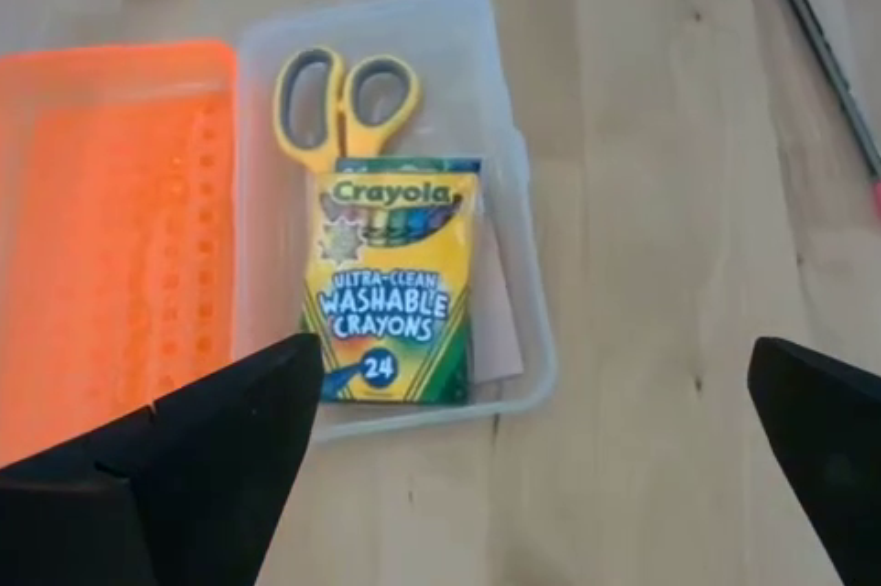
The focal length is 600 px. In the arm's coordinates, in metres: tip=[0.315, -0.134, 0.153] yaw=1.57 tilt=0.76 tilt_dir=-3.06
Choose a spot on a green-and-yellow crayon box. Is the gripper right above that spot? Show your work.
Green-and-yellow crayon box: pixel (387, 282)
Spot straight below the gripper: (532, 460)
Gap right in the picture ≈ -0.057 m
Gap up in the picture ≈ 0.066 m
Picture right, in the arm's axes = (cos(yaw), sin(yaw)) = (cos(1.57), sin(1.57)) = (0.001, 1.000)
Picture up, in the arm's axes = (-sin(yaw), cos(yaw)) = (-1.000, 0.001)
Move = gap right × picture right + gap up × picture up = -0.057 × (0.001, 1.000) + 0.066 × (-1.000, 0.001) = (-0.066, -0.057) m
Goal = tip + move = (0.315, -0.134) + (-0.066, -0.057) = (0.249, -0.191) m
Length of the move = √((-0.066)² + (-0.057)²) = 0.087 m
Lined up (within 0.02 m)? 0.087 ≥ 0.02, so no
